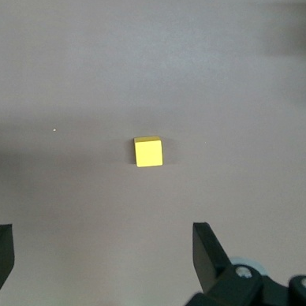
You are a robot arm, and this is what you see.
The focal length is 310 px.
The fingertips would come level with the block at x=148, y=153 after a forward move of sixteen inches.
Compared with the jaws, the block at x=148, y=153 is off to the right.
